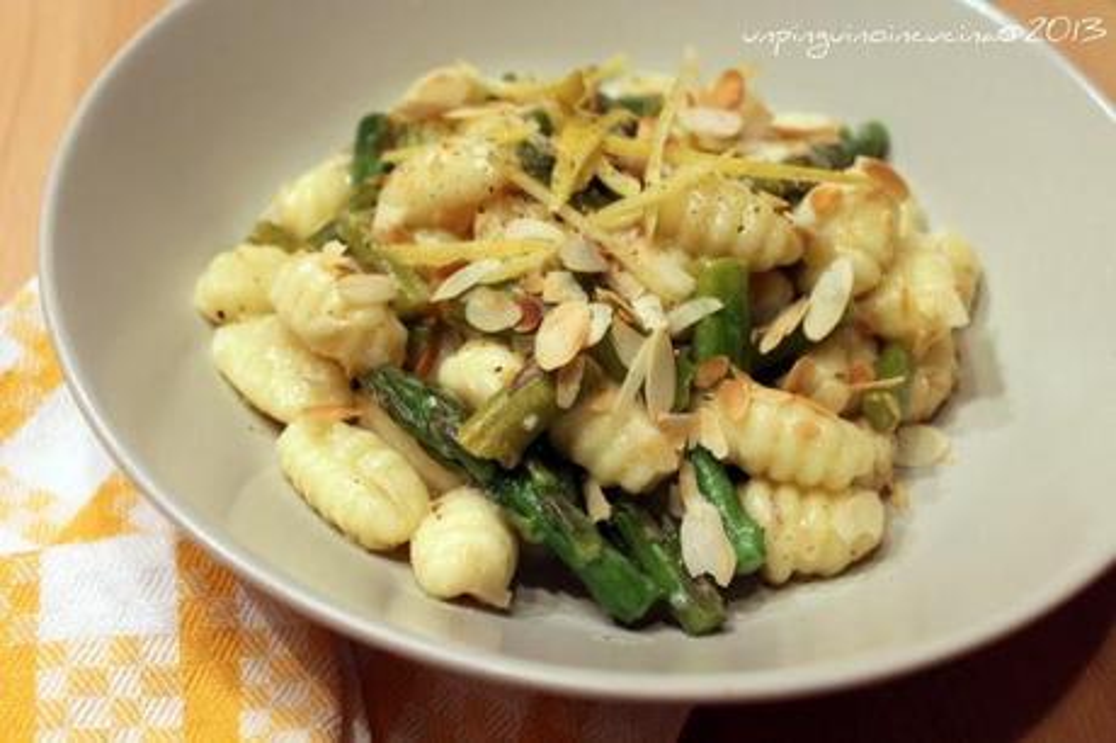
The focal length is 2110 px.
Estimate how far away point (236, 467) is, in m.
0.375
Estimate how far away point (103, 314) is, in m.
0.385
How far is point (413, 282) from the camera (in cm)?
38.6
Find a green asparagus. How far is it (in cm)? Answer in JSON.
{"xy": [520, 494], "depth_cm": 36.2}
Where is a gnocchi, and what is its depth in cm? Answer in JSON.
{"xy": [352, 481], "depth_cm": 35.8}
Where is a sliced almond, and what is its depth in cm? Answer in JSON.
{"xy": [707, 542], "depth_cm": 35.7}
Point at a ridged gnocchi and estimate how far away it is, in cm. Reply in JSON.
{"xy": [794, 440], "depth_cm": 35.9}
